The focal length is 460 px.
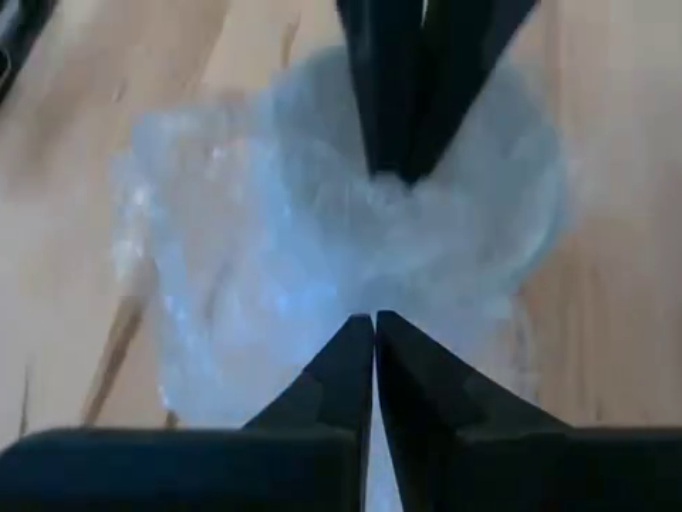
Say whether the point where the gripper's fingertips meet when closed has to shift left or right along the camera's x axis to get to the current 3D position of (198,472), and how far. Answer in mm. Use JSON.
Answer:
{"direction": "left", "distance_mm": 20}

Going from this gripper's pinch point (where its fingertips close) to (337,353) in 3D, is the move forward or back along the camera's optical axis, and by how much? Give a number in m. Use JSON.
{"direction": "back", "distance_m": 0.029}

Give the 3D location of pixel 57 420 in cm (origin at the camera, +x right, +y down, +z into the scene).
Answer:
(-11.3, 6.6, 18.2)

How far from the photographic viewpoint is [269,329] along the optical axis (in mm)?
204

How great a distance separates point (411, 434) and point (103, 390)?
15.8cm

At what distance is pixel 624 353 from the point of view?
210 millimetres

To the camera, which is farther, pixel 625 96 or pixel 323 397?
pixel 625 96

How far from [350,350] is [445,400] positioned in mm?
21

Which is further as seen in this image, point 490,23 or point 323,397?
point 490,23

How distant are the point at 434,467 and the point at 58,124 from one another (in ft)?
0.839

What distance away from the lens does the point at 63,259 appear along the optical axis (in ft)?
0.689

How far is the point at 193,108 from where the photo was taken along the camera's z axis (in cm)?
25.3

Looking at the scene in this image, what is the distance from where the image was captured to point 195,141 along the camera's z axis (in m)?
0.245

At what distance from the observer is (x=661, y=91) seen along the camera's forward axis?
297 mm

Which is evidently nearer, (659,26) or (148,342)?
(148,342)

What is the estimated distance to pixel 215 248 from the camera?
8.69 inches

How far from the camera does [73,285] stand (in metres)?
0.206

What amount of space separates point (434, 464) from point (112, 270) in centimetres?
18.7

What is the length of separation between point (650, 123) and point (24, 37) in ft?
1.226

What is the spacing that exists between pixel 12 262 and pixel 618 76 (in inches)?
14.33

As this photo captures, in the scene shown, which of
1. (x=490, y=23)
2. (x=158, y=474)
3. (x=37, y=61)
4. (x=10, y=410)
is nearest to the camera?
(x=158, y=474)

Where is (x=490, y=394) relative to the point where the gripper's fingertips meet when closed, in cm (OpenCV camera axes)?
(1.2, 0.1, -4.2)

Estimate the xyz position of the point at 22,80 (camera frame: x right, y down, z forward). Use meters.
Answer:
(-0.173, -0.095, 0.247)

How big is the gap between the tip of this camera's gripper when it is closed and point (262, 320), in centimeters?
10.7

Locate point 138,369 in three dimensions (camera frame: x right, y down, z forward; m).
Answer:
(-0.086, 0.048, 0.193)

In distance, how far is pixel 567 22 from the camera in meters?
0.319

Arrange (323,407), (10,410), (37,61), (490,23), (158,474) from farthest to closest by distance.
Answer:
(37,61) → (10,410) → (490,23) → (323,407) → (158,474)
